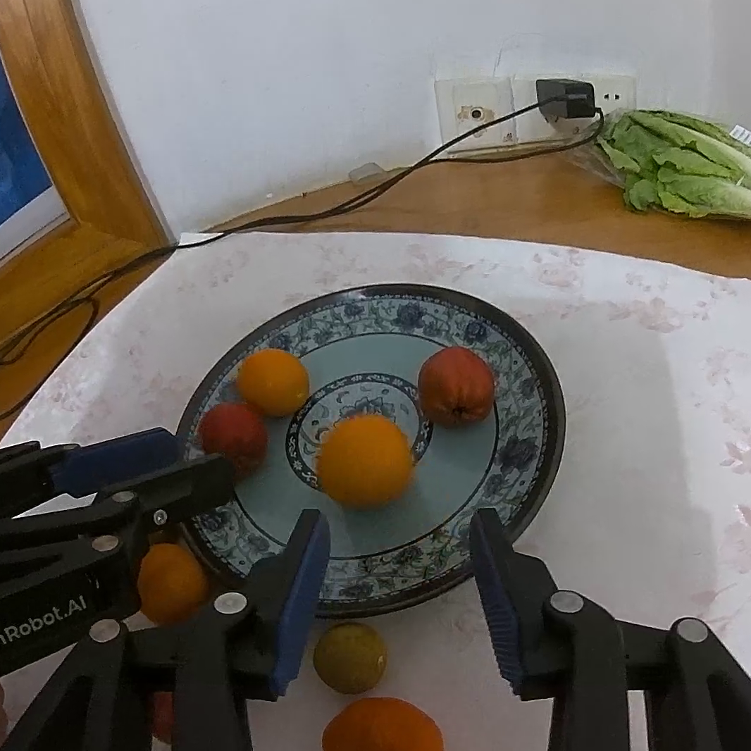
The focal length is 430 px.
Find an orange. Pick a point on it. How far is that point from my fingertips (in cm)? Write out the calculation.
Where the fingertips would meet: pixel (406, 528), depth ≈ 12.9 cm
Orange: pixel (364, 459), depth ≈ 14.7 cm
Forward = object depth − fingertip depth = 14.7 − 12.9 = 1.8 cm
Right of the fingertips ≈ -1.4 cm
Down from the fingertips ≈ -1.9 cm
Straight-line distance = √(forward² + right² + down²) = √(1.8² + (-1.4)² + (-1.9)²) = 3.0 cm
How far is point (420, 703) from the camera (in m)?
0.121
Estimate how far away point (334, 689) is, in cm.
11.8
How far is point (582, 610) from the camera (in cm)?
7.7
